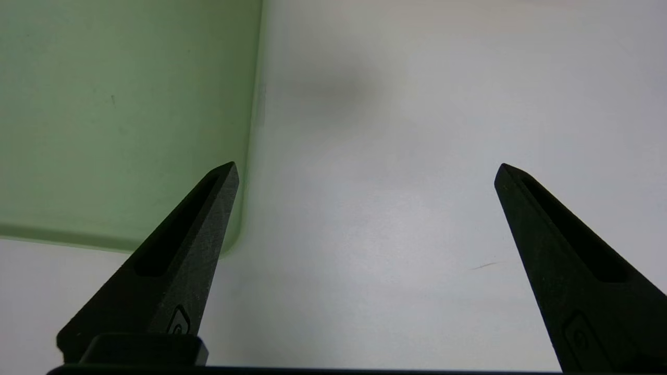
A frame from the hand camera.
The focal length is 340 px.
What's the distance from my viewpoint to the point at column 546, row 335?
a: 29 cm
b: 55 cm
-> a: 29 cm
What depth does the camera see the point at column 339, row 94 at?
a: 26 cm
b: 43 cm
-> a: 26 cm
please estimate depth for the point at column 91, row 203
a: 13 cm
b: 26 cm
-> b: 26 cm
